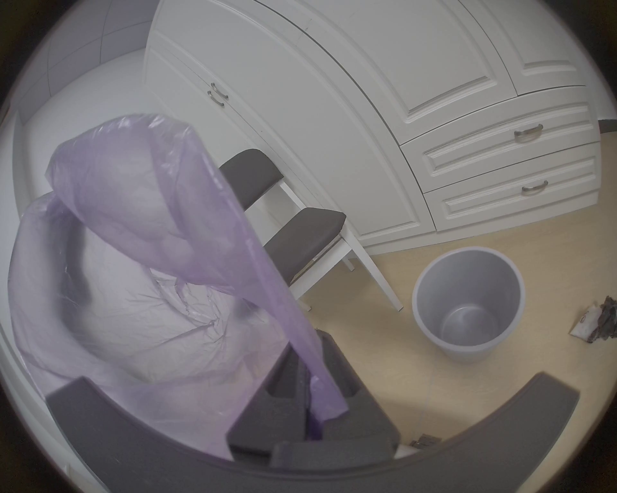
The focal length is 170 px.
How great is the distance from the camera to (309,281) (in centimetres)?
40.6

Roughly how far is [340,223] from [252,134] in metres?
0.563

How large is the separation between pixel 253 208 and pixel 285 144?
0.507 meters

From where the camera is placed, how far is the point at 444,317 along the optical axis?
38.7 centimetres

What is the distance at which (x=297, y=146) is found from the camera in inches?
22.29

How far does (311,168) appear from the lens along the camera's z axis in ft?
2.030

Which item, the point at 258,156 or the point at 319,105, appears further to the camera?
the point at 258,156

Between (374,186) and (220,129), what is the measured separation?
733mm

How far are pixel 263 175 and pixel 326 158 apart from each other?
25.6 cm

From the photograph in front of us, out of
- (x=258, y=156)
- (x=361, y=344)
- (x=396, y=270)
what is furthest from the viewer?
(x=396, y=270)

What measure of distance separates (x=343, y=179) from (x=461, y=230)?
1.667 ft

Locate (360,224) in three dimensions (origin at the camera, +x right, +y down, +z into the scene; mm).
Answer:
(234, -101, 729)

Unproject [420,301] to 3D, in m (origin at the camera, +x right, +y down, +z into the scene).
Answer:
(0.253, 0.123, 0.320)

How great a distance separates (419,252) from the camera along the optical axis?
64.9 cm

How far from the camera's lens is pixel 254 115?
20.50 inches

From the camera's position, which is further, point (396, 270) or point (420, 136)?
point (396, 270)

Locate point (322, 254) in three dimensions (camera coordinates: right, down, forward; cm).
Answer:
(3.6, 1.8, 40.6)

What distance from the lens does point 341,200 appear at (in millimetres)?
677

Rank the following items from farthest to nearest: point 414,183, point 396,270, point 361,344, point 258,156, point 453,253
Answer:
point 396,270 → point 258,156 → point 361,344 → point 414,183 → point 453,253

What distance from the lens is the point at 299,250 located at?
0.386m

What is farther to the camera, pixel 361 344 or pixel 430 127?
pixel 361 344

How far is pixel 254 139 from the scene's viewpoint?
23.91 inches

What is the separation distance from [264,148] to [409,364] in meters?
0.943
